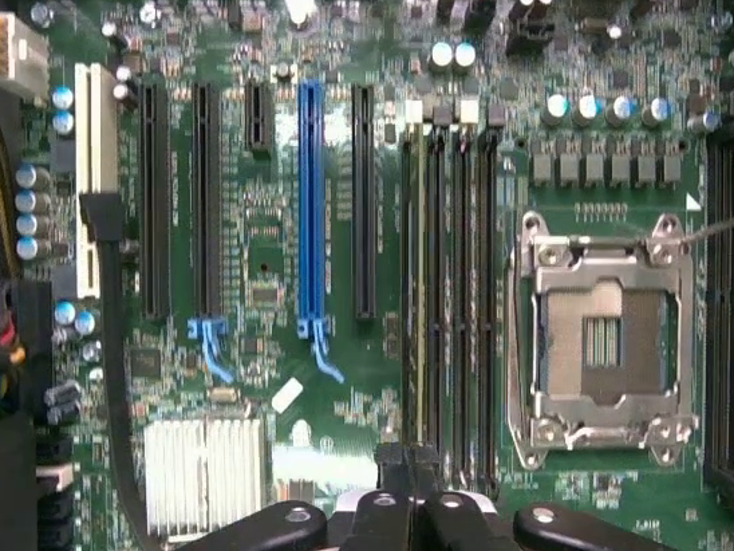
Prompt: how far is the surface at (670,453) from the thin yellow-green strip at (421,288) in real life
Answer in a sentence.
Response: The estimated distance from the surface at (670,453) to the thin yellow-green strip at (421,288) is 4.9 inches.

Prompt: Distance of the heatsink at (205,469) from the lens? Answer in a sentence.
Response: The heatsink at (205,469) has a depth from the camera of 8.0 inches.

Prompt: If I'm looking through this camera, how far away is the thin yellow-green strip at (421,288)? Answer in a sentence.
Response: The estimated depth of the thin yellow-green strip at (421,288) from the camera is 8.3 inches.

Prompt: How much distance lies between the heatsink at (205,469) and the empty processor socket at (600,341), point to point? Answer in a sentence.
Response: The Euclidean distance from the heatsink at (205,469) to the empty processor socket at (600,341) measures 6.5 inches.

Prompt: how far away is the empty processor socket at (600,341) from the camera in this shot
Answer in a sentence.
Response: The camera is separated from the empty processor socket at (600,341) by 8.3 inches.

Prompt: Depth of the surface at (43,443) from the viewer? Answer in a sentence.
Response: The range from the camera to the surface at (43,443) is 8.3 inches.

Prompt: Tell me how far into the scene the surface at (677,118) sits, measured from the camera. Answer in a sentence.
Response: The distance from the camera to the surface at (677,118) is 8.4 inches.

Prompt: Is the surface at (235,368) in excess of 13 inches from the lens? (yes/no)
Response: no

